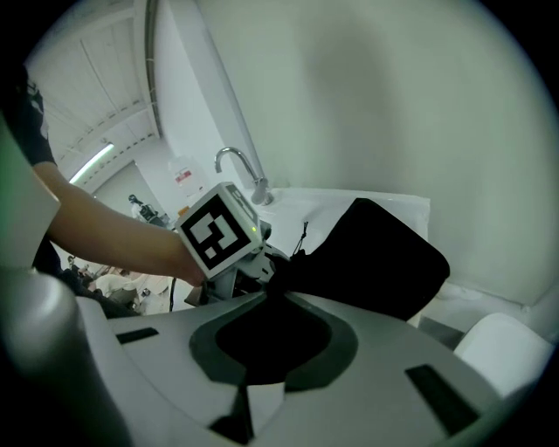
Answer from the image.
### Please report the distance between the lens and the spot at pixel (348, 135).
It's 33 centimeters away.

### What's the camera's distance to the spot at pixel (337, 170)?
Estimated at 43 centimeters.

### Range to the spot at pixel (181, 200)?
311 centimeters from the camera.

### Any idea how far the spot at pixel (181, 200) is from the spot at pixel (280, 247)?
Best guess: 395 centimeters.

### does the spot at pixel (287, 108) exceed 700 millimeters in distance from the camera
no

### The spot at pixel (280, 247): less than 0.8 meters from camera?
yes

